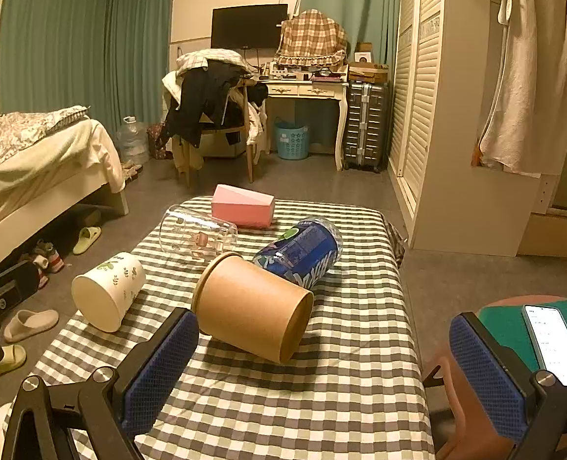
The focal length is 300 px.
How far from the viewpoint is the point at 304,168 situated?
2.40 metres

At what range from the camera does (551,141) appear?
0.90 meters

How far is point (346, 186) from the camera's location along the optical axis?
2072 mm

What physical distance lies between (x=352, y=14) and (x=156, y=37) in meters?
2.11

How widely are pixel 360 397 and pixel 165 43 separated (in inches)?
139.44

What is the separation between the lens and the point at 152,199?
1.93 metres

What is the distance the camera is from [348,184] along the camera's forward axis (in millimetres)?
2116

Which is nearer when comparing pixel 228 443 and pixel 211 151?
pixel 228 443

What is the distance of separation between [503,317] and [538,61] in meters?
1.16

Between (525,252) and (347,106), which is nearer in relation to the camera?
(525,252)

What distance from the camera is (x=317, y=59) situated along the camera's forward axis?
2.23 m

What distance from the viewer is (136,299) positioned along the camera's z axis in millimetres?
343

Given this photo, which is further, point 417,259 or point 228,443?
point 417,259

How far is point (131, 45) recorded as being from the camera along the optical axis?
9.006 feet

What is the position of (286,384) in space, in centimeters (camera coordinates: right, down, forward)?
(-0.1, 13.9, 24.6)

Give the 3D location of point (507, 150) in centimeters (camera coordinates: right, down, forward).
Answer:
(92.1, -33.4, 97.2)

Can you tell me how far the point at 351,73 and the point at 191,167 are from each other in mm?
1415
